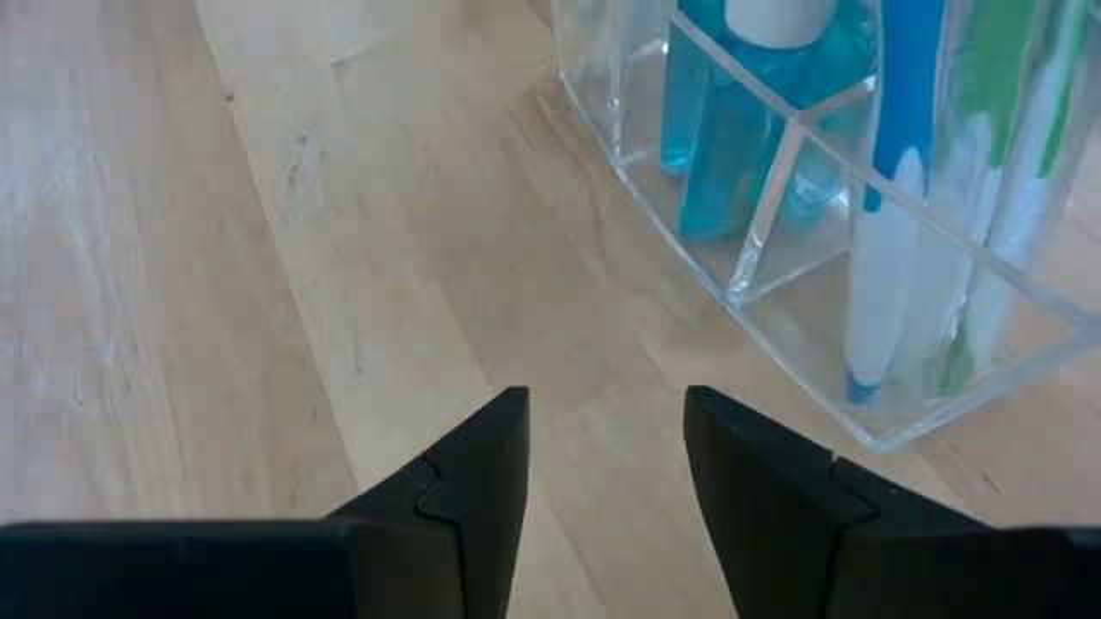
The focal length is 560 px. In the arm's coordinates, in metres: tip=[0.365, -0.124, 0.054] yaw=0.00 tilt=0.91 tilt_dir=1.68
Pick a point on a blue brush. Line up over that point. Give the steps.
Blue brush: at (897, 189)
Going straight down, the gripper lands at: (616, 478)
Gap right in the picture ~ 0.059 m
Gap up in the picture ~ 0.036 m
Picture right, in the arm's axes = (cos(yaw), sin(yaw)) = (cos(0.00), sin(0.00)) = (1.000, 0.000)
Picture up, in the arm's axes = (-sin(yaw), cos(yaw)) = (0.000, 1.000)
Move = gap right * picture right + gap up * picture up = 0.059 * (1.000, 0.000) + 0.036 * (0.000, 1.000) = (0.059, 0.036) m
New position = tip + move = (0.365, -0.124) + (0.059, 0.036) = (0.424, -0.088) m
Distance to move = sqrt(0.059**2 + 0.036**2) = 0.069 m
Lined up already (within 0.02 m)? 0.069 >= 0.02, so no
